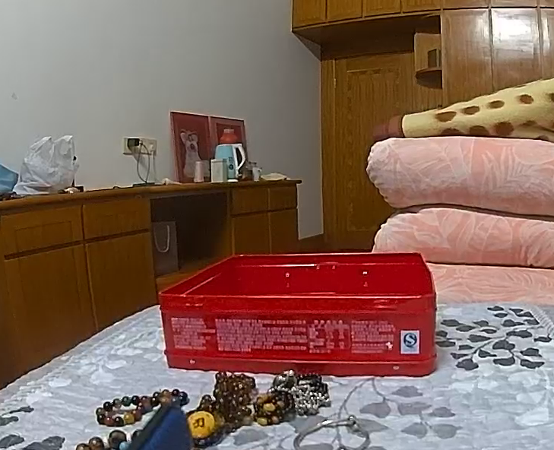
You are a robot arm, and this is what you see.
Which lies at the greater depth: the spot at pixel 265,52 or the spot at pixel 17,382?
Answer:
the spot at pixel 265,52
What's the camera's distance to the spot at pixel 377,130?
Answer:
about 1.23 meters
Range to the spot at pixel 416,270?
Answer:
about 0.56 meters
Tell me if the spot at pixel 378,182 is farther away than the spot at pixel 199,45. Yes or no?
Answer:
no
